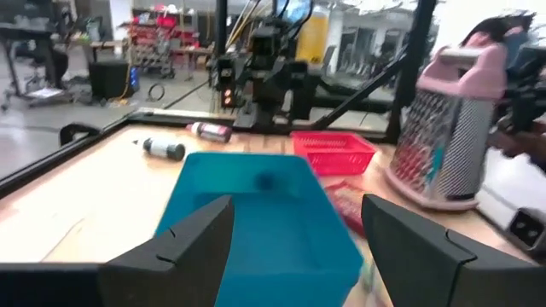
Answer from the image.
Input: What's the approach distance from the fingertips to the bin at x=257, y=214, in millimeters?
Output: 254 mm.
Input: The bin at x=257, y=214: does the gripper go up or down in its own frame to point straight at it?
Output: Down.
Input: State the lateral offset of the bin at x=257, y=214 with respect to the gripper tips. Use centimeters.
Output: 3.8 cm left.
